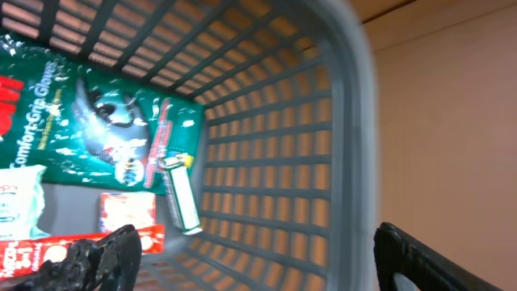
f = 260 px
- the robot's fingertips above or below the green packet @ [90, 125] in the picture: Below.
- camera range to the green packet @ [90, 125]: 291 millimeters.
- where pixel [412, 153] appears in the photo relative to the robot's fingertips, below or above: Above.
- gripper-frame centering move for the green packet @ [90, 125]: Left 189 millimeters; down 36 millimeters.
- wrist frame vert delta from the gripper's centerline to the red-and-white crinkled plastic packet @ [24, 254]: Down 117 millimeters.
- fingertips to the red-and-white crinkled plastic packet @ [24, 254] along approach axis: 95 millimeters.
